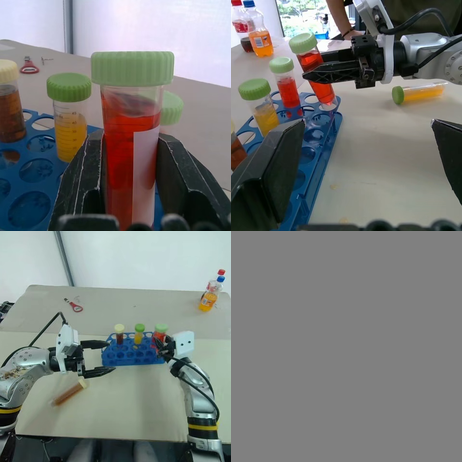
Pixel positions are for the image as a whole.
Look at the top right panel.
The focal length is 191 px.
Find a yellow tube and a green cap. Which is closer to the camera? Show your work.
Yellow tube: pixel (418, 93), depth ≈ 39.0 cm
Green cap: pixel (281, 65), depth ≈ 23.1 cm
Depths: 23.1 < 39.0
Answer: green cap
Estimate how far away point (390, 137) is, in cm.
32.4
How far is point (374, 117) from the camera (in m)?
0.373
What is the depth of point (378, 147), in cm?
30.8
